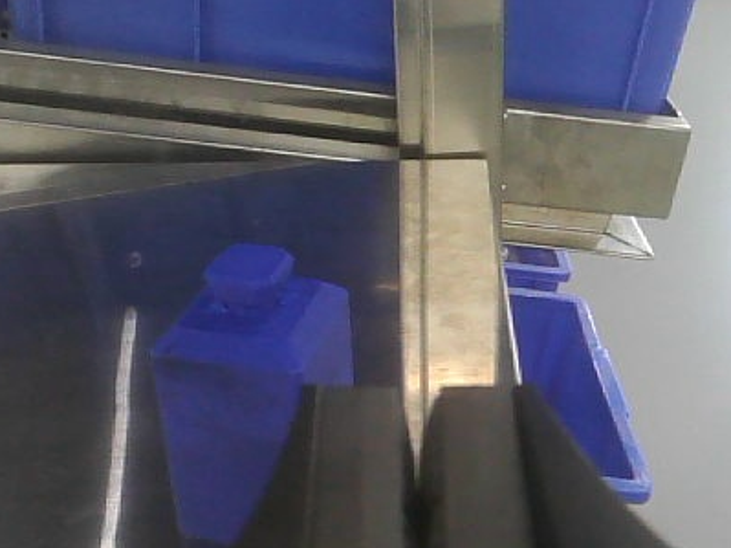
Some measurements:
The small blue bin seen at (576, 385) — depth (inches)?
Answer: Roughly 44.5 inches.
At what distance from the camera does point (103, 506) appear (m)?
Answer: Roughly 0.311 metres.
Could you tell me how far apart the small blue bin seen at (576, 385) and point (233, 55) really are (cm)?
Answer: Roughly 70.3 centimetres.
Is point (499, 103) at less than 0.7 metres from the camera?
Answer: Yes.
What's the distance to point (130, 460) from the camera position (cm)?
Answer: Roughly 32.8 centimetres.
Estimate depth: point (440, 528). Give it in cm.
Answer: Roughly 9.2 centimetres.
